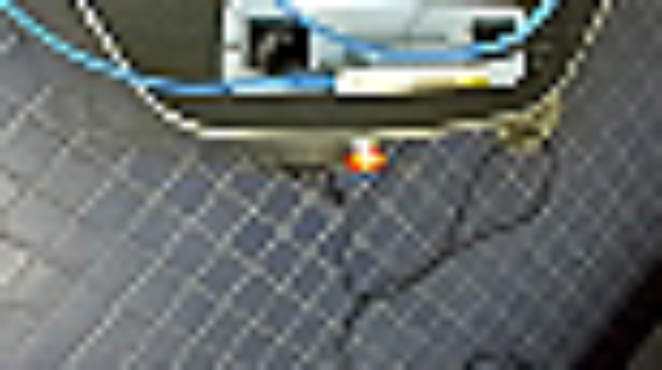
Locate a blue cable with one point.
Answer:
(47, 30)

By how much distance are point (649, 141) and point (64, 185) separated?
87.3 centimetres

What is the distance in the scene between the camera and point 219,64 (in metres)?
0.420

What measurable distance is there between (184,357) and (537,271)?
1.820 feet

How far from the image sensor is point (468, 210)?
1036mm

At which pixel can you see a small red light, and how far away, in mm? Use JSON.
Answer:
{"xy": [365, 150], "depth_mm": 490}

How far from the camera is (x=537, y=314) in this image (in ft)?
3.941

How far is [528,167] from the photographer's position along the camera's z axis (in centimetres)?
106.3

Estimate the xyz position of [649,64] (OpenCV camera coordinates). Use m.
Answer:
(0.479, -0.181, 1.112)

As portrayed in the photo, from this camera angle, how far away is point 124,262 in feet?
2.657

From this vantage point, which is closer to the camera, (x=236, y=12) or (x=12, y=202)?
(x=236, y=12)

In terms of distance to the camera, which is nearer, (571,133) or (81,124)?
(81,124)

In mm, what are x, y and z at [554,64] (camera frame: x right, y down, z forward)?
(161, -86, 537)

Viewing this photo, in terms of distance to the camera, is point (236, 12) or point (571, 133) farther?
point (571, 133)

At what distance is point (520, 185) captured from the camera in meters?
1.068

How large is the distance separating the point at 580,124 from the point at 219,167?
55.1 centimetres

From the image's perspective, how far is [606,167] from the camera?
115.5cm

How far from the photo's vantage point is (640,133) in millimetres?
1166

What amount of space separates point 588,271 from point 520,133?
34.8cm
